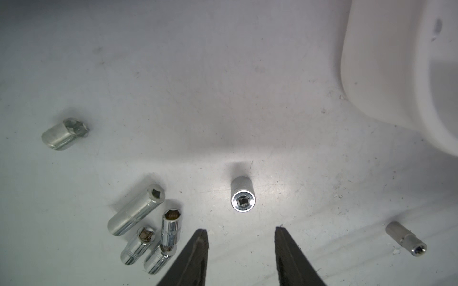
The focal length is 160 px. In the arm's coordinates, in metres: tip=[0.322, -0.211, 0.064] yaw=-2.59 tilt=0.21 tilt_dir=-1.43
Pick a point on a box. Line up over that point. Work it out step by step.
Box: pixel (387, 74)
Spot straight below the gripper: (231, 202)
Offset right in the picture ~ 0.072 m
Offset up in the picture ~ 0.084 m
Picture right, in the arm's axes = (cos(yaw), sin(yaw)) = (cos(-2.59), sin(-2.59)) = (-0.852, -0.524)
Picture up, in the arm's axes = (-sin(yaw), cos(yaw)) = (0.524, -0.852)
Move = offset right * picture right + offset up * picture up = 0.072 * (-0.852, -0.524) + 0.084 * (0.524, -0.852) = (-0.017, -0.109) m
Target = tip + move = (0.322, -0.211) + (-0.017, -0.109) = (0.305, -0.320) m
Distance to move = sqrt((-0.017)**2 + (-0.109)**2) = 0.110 m
Already lined up (within 0.02 m)? 0.110 >= 0.02, so no
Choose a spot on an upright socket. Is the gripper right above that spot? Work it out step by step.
Upright socket: pixel (242, 198)
Spot straight below the gripper: (231, 202)
Offset right in the picture ~ 0.009 m
Offset up in the picture ~ 0.001 m
Picture right, in the arm's axes = (cos(yaw), sin(yaw)) = (cos(-2.59), sin(-2.59)) = (-0.852, -0.524)
Picture up, in the arm's axes = (-sin(yaw), cos(yaw)) = (0.524, -0.852)
Move = offset right * picture right + offset up * picture up = 0.009 * (-0.852, -0.524) + 0.001 * (0.524, -0.852) = (-0.007, -0.006) m
Target = tip + move = (0.322, -0.211) + (-0.007, -0.006) = (0.315, -0.217) m
Distance to move = sqrt((-0.007)**2 + (-0.006)**2) = 0.009 m
Lined up (within 0.02 m)? 0.009 < 0.02, so yes
